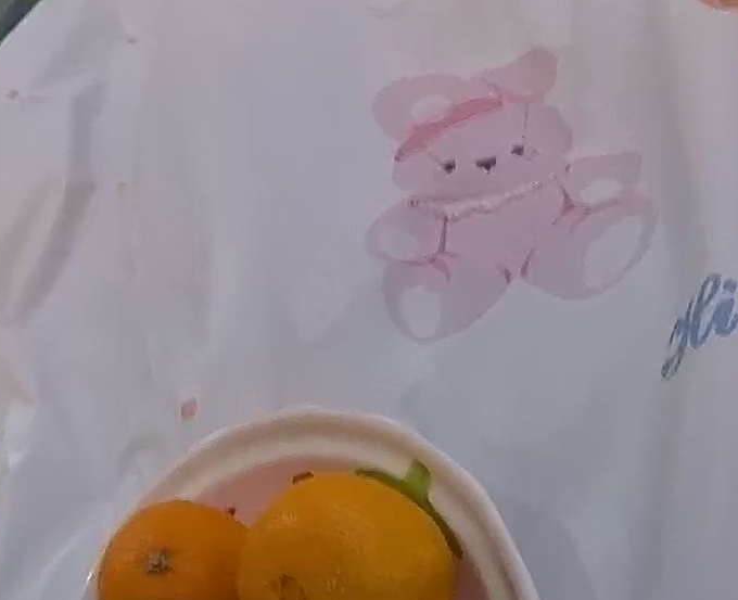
Tell me whether the point at (681,594) is closer to the camera than the point at (381,520). yes
What is the distance between the camera and the point at (486,391)? Report lengths in centimeters. 21.5 cm
Does the point at (320,340) sit beyond the 50 cm mark from the camera? no
How far does the camera sit from the point at (71,508)? Report lengths in centimeters. 28.8 cm
Depth of the point at (23,479) from the viewer? Report lengths in centimeters. 29.5 cm
distance from camera to the point at (88,362)? Report lengths in centimeters. 33.8 cm
